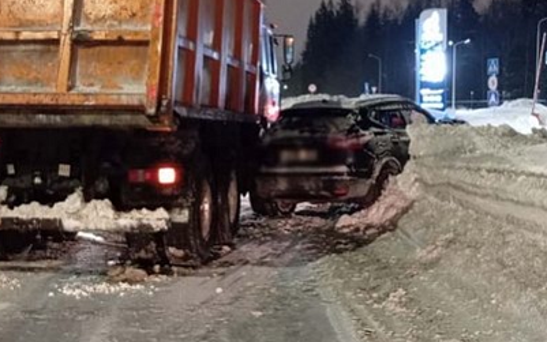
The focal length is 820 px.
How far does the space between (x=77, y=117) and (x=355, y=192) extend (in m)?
5.30

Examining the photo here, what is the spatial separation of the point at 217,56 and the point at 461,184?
3.43m

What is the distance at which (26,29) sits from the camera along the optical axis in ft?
25.2

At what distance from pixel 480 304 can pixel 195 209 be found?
327cm

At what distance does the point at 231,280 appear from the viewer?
818 cm

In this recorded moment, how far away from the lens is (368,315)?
671cm

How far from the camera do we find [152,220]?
7.72 metres

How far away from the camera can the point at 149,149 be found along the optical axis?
7807 mm

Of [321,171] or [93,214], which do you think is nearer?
[93,214]

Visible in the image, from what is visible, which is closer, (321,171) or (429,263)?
(429,263)

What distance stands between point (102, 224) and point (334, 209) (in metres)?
6.75

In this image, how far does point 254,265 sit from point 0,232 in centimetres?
276

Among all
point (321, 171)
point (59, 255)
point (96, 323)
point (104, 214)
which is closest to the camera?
point (96, 323)

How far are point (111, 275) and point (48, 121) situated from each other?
170 cm

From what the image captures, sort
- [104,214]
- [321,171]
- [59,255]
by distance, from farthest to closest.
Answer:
[321,171] > [59,255] > [104,214]

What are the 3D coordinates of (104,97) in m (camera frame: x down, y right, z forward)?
(-0.67, -1.52, 7.40)

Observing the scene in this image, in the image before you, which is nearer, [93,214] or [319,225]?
[93,214]

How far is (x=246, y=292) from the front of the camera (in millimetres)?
7639

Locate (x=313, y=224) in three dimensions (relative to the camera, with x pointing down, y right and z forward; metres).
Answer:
(0.79, 0.59, 12.23)

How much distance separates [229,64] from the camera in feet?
33.1

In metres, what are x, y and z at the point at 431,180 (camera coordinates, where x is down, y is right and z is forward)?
(0.13, 2.23, 11.41)

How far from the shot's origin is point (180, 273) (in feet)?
27.9

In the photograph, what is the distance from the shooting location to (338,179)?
11588mm
